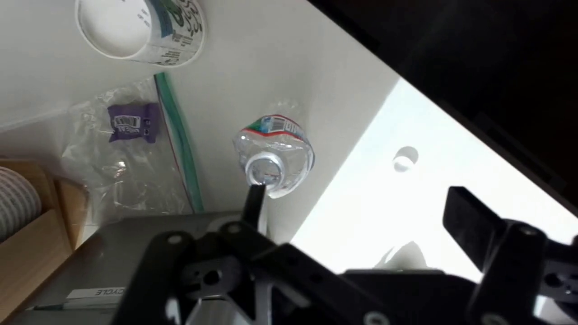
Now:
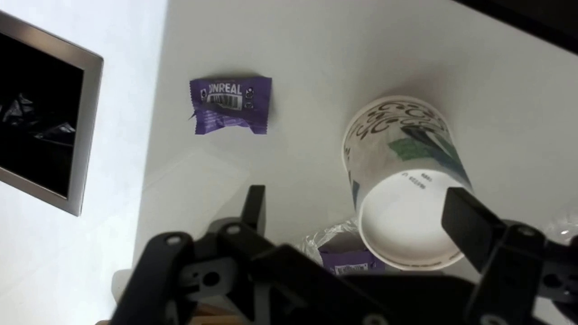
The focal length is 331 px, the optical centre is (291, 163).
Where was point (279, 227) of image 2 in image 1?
[77, 87]
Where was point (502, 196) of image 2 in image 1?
[243, 80]
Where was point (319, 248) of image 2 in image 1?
[109, 108]
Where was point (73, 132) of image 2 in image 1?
out of view
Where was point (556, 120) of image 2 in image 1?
[273, 27]
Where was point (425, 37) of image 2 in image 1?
out of view
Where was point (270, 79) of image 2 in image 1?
out of view
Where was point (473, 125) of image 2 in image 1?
[223, 20]
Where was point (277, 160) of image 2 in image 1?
[76, 24]
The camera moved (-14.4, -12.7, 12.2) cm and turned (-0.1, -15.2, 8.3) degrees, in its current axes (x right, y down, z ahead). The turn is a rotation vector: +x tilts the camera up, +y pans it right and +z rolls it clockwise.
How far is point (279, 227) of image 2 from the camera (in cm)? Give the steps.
Same point in image 1: (77, 87)
Lens distortion: small
Corrected for the turn = (77, 87) rotated by (0.1, 15.2, -8.3) degrees = (178, 118)
Disparity in y = 118 − 227 = -109 px
Pixels from centre = 118 − 163 = -45 px
Depth = (focal length × move down − pixels from centre × move ahead) ÷ disparity = (331 × (-12.7) − (-45) × 12.2) ÷ (-109) = (-4203.7 − (-549)) ÷ (-109) = -3654.7 ÷ (-109) = 33.5 cm
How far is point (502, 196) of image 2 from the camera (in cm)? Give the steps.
Same point in image 1: (243, 80)
Lens distortion: small
Corrected for the turn = (243, 80) rotated by (0.1, 15.2, -8.3) degrees = (320, 81)
Disparity in x = 320 − 502 = -182 px
Pixels from centre = 320 − 291 = 29 px
Depth = (focal length × move right − pixels from centre × move ahead) ÷ disparity = (331 × (-14.4) − 29 × 12.2) ÷ (-182) = (-4766.4 − 353.8) ÷ (-182) = -5120.2 ÷ (-182) = 28.1 cm
